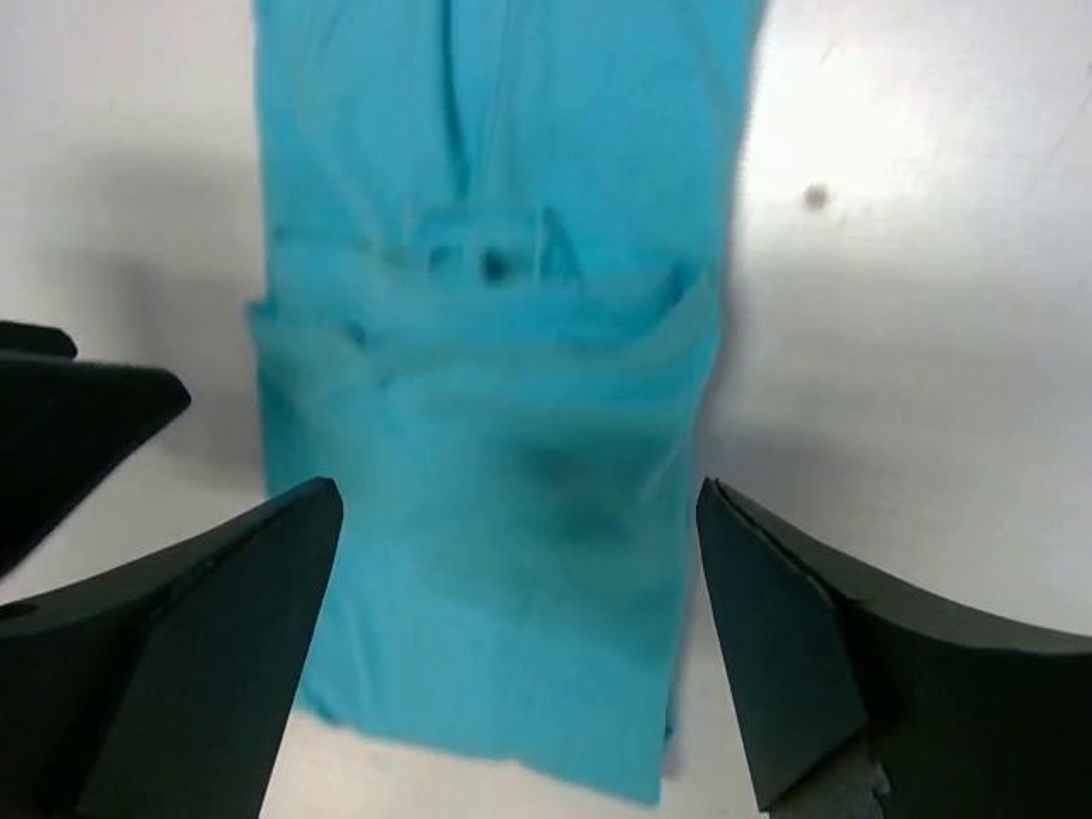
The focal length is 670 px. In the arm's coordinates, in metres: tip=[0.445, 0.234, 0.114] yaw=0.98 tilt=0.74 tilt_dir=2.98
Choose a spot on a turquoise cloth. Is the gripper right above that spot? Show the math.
Turquoise cloth: pixel (499, 174)
Where the gripper would land: (607, 425)
Offset right in the image ≈ -0.039 m
Offset up in the image ≈ 0.078 m
Image right, in the arm's axes = (cos(yaw), sin(yaw)) = (cos(0.98), sin(0.98)) = (0.557, 0.830)
Image up, in the arm's axes = (-sin(yaw), cos(yaw)) = (-0.830, 0.557)
Move = offset right · image right + offset up · image up = -0.039 · (0.557, 0.830) + 0.078 · (-0.830, 0.557) = (-0.086, 0.011) m
New position = tip + move = (0.445, 0.234) + (-0.086, 0.011) = (0.359, 0.245) m
Length of the move = √((-0.086)² + 0.011²) = 0.087 m
Lined up (within 0.02 m)? 0.087 ≥ 0.02, so no
